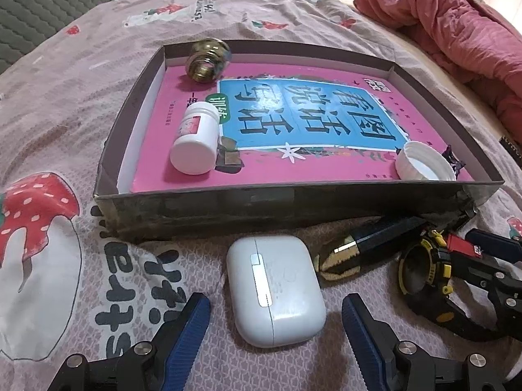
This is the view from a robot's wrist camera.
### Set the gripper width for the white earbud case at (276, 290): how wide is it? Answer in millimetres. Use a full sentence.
Edge to edge, the white earbud case at (276, 290) spans 42 mm.

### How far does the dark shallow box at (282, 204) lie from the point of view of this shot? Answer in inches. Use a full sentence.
From the viewpoint of this photo, the dark shallow box at (282, 204) is 4.9 in away.

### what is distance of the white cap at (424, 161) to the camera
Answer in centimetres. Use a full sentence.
The camera sees the white cap at (424, 161) at a depth of 17.8 cm.

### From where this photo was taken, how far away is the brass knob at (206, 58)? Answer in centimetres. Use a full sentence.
Along the camera's viewing axis, the brass knob at (206, 58) is 18.4 cm out.

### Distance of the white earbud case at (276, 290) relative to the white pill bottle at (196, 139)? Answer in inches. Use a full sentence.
The segment joining the white pill bottle at (196, 139) and the white earbud case at (276, 290) has a length of 3.5 in.

